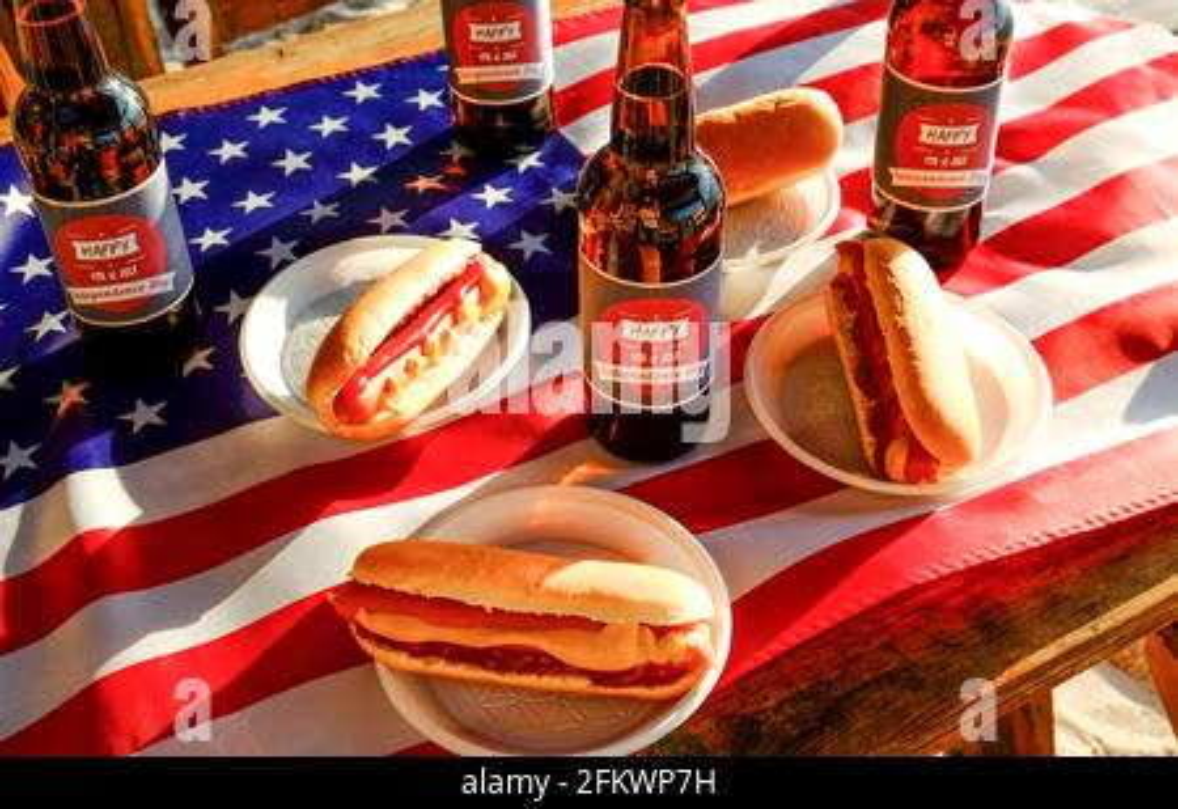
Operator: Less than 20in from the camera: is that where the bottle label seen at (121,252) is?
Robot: no
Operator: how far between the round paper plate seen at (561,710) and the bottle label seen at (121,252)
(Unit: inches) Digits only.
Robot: 11.4
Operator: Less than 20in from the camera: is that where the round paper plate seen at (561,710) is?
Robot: no
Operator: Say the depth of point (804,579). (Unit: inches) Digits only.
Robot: 35.1
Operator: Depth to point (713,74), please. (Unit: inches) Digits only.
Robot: 46.7
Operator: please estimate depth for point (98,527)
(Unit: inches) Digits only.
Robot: 36.2
